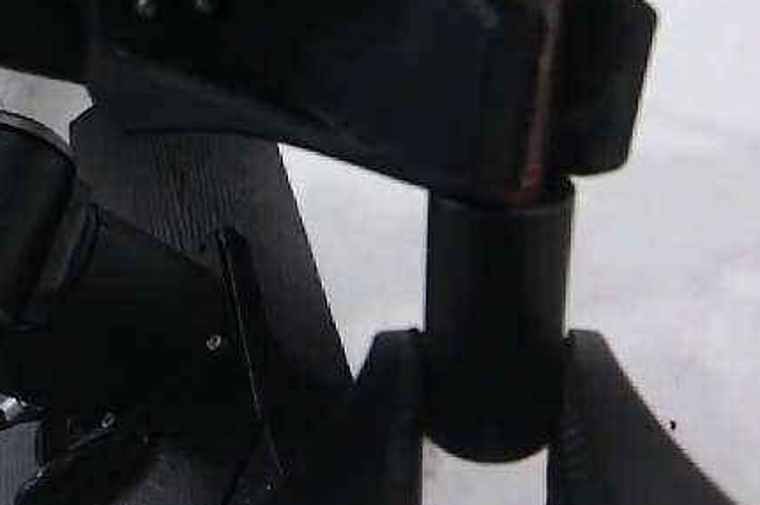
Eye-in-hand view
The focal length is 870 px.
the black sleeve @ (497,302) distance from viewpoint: 99mm
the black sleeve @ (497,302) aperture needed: 17mm
